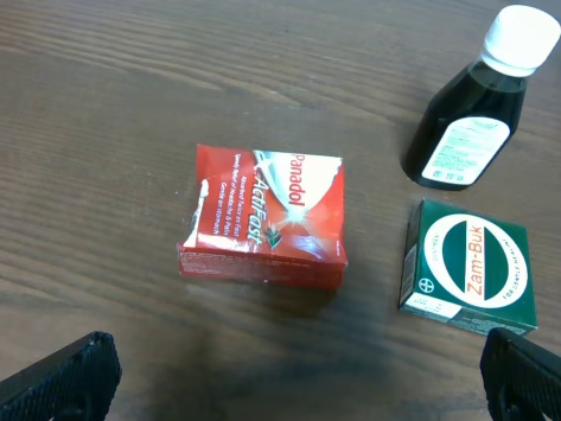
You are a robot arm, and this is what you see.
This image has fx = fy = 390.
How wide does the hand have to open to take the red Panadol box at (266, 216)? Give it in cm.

It measures about 7.7 centimeters.

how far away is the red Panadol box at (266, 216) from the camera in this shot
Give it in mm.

Roughly 197 millimeters.

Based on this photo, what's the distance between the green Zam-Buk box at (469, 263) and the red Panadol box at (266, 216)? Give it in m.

Somewhere around 0.109 meters.

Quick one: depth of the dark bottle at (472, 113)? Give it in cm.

Maybe 20.8 centimeters.

